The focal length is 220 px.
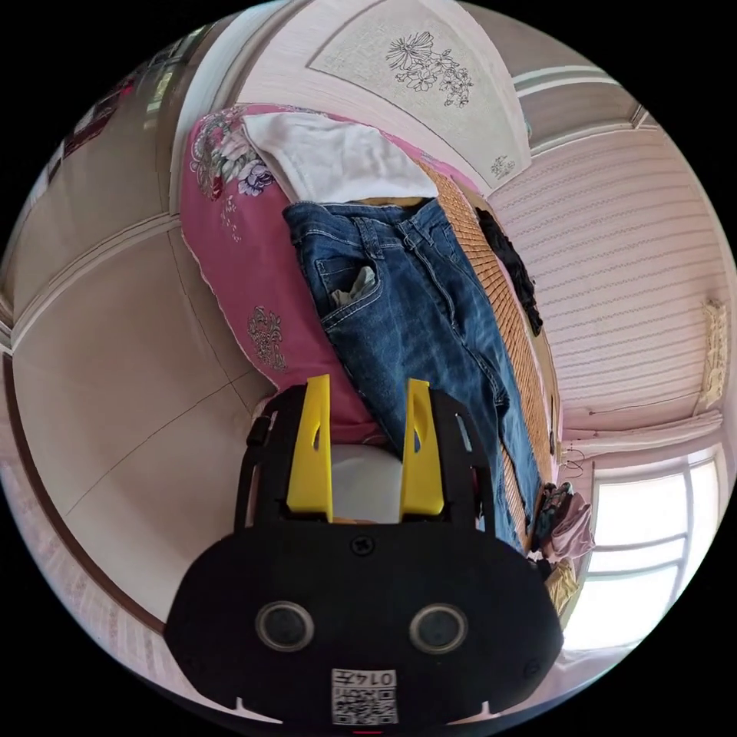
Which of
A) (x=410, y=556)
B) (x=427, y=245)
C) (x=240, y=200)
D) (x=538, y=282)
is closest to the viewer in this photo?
(x=410, y=556)

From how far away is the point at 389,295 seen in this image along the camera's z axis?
1.055ft

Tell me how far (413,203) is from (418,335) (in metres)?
0.36

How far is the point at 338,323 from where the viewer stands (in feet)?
0.83

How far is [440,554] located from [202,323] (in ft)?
3.16

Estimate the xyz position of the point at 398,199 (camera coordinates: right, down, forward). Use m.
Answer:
(0.057, -0.392, 0.384)

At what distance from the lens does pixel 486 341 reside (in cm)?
49.2

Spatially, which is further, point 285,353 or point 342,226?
point 285,353

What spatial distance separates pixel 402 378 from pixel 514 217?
7.772 feet

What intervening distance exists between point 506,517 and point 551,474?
4.127 feet

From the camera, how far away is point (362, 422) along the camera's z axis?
0.34 meters

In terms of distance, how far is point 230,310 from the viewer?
1.462ft

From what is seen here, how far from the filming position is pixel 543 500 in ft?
3.31

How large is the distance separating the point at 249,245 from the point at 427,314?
0.32 metres

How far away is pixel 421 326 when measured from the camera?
14.10 inches

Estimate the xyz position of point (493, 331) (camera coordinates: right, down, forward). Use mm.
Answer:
(318, -119, 514)

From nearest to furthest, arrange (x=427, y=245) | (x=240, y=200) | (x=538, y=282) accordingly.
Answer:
(x=240, y=200) < (x=427, y=245) < (x=538, y=282)

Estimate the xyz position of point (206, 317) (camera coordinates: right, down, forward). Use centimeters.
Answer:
(-65.6, -23.2, 68.7)

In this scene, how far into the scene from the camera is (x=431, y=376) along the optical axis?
0.35 metres

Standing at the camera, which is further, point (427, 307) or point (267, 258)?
point (427, 307)

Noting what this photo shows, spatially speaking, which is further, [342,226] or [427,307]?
[427,307]

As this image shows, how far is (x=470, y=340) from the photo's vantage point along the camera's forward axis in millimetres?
437

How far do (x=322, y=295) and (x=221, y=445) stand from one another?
0.74 metres
